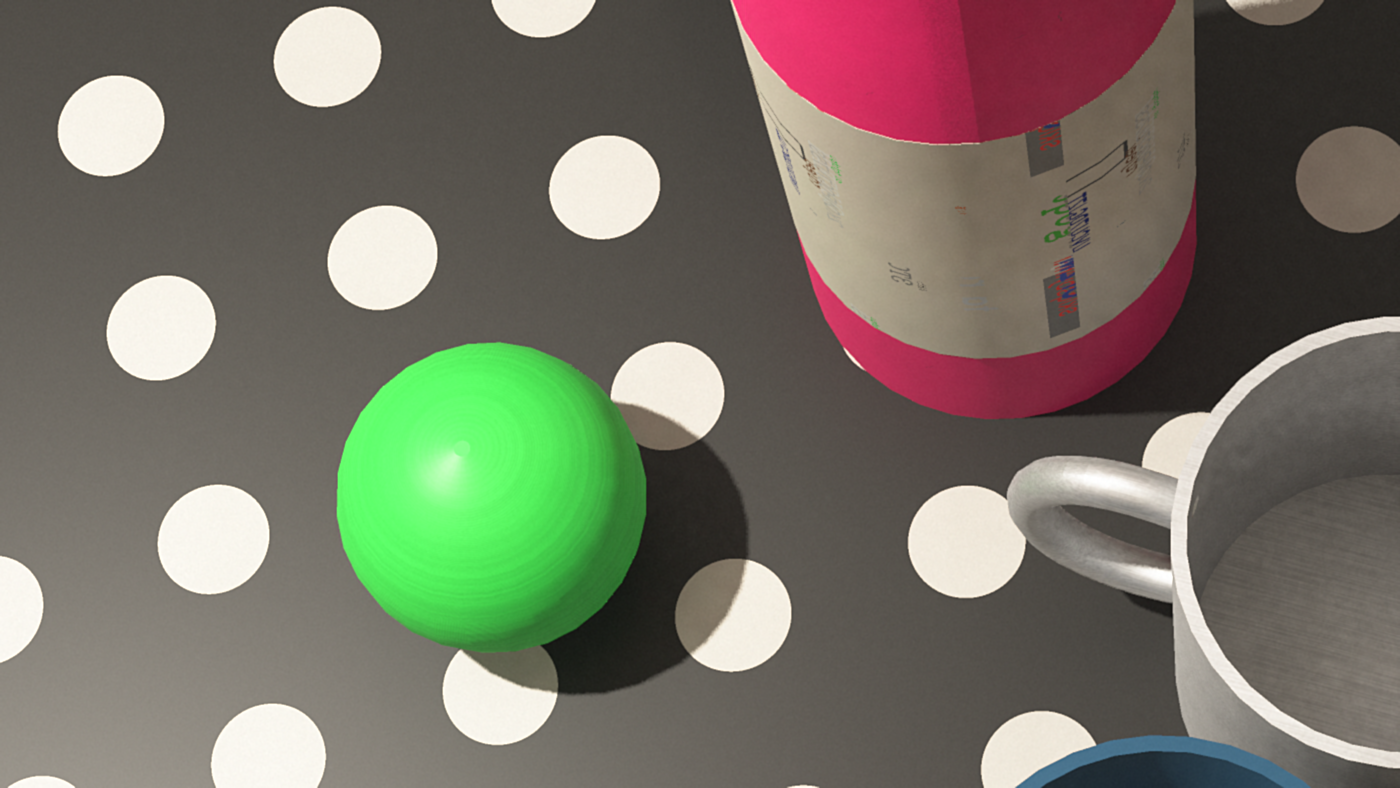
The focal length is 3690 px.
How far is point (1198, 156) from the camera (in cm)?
83.5
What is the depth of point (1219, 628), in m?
0.79
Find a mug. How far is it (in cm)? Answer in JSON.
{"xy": [1267, 555], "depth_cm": 79.8}
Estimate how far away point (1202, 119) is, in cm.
83.8
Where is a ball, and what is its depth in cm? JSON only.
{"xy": [491, 497], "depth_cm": 76.1}
